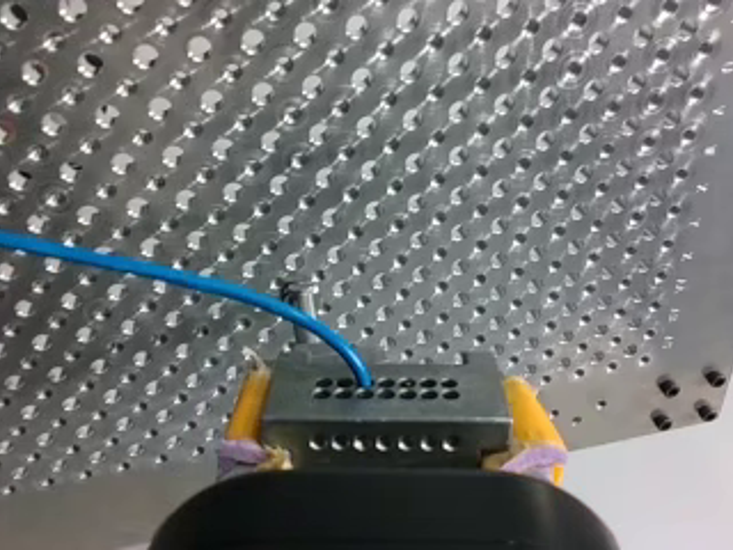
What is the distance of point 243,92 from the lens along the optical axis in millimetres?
274

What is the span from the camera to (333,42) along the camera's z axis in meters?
0.27

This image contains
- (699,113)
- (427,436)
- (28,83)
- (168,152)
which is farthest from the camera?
(699,113)

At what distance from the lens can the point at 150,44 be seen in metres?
0.26

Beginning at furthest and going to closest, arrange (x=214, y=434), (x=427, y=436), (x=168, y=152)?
1. (x=214, y=434)
2. (x=168, y=152)
3. (x=427, y=436)

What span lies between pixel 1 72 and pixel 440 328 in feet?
0.73

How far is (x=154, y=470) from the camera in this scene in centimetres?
37.9

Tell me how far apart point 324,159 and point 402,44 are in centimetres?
5.6

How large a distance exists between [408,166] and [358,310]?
0.08 meters

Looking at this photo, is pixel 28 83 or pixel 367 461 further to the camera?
pixel 28 83

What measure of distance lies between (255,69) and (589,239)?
0.596ft

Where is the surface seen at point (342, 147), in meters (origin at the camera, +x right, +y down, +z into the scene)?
(-0.010, -0.054, 0.295)

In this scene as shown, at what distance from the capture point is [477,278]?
34.7 cm

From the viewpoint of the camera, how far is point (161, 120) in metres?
0.28

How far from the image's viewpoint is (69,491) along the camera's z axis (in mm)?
376

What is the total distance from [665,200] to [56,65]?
275 mm

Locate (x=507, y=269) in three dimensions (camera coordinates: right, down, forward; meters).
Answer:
(0.071, -0.003, 0.345)

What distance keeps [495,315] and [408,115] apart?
0.12 m

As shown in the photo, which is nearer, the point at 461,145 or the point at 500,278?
the point at 461,145

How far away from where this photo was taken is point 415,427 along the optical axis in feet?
0.38

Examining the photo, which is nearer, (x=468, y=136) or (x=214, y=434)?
(x=468, y=136)

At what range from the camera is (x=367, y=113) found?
287 millimetres

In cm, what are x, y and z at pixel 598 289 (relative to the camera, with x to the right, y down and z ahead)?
(12.3, 0.8, 36.3)
